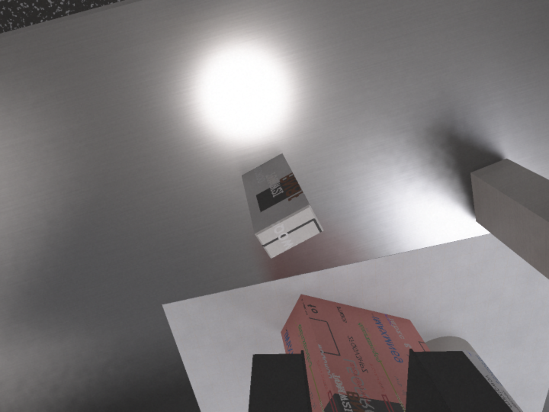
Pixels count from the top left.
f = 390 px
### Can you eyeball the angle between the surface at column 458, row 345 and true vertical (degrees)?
1

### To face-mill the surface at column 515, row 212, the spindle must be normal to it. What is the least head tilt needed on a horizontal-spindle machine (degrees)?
0

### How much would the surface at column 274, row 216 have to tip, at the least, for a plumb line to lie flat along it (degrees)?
0

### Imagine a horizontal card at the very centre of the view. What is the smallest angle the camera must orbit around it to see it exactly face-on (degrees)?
29

